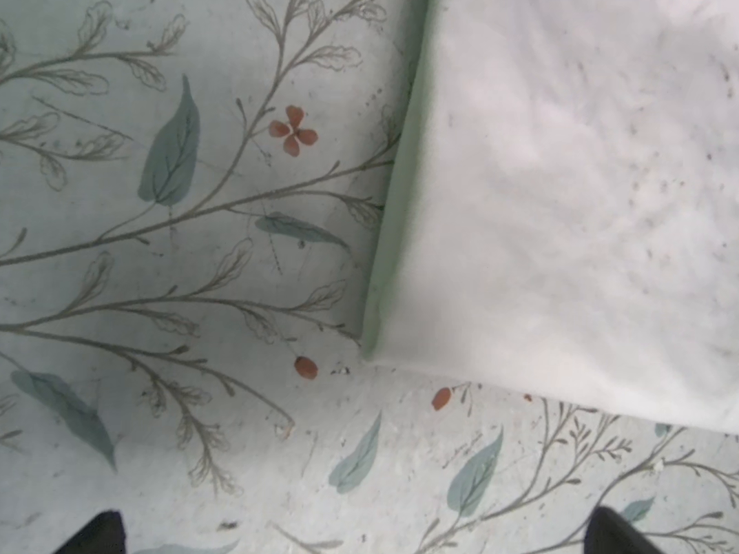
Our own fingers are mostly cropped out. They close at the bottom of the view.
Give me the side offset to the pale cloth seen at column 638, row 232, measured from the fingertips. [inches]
Right 4.2 inches

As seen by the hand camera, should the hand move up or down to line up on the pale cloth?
Up

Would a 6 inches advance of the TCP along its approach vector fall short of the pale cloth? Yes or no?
No

